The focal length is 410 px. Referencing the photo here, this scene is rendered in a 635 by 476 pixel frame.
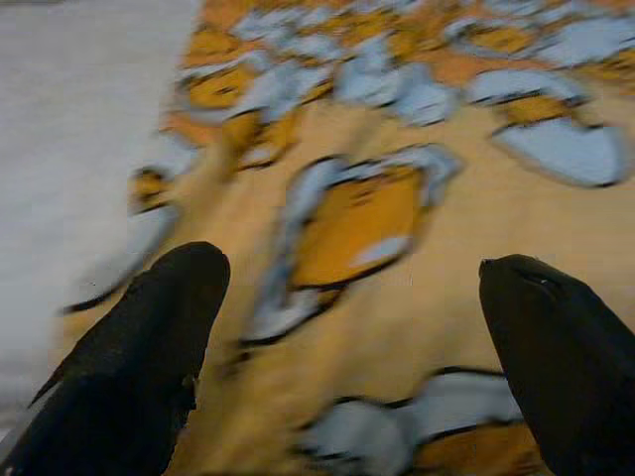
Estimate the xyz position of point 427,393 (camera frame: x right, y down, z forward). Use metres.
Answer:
(0.076, 0.111, 0.294)

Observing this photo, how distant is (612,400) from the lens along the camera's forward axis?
0.199 feet

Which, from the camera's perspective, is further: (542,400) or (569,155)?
(569,155)

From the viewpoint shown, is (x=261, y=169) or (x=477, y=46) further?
(x=477, y=46)

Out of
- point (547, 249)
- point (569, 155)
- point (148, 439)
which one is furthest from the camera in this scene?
point (569, 155)

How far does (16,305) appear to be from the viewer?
1.143 feet

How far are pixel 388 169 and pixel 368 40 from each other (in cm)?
32.0

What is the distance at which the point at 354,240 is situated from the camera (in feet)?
1.058

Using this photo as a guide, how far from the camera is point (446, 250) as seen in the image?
0.299m

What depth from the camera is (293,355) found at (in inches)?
11.94

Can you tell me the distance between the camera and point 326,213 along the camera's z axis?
0.340m

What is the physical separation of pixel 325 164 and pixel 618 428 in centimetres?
32.6

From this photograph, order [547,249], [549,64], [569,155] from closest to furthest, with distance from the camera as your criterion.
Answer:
1. [547,249]
2. [569,155]
3. [549,64]

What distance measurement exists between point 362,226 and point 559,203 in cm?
15.6

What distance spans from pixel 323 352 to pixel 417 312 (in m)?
0.075

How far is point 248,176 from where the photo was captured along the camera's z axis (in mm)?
374

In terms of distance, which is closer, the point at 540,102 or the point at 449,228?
the point at 449,228

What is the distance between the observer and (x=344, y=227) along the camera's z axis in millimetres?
331

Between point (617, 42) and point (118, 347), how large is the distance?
711 mm

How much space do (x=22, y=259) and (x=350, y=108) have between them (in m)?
0.354

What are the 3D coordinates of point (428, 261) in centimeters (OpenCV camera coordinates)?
(7.8, 1.6, 29.7)

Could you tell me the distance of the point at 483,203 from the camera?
0.317m

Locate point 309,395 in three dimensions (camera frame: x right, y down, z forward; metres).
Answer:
(-0.009, 0.116, 0.302)
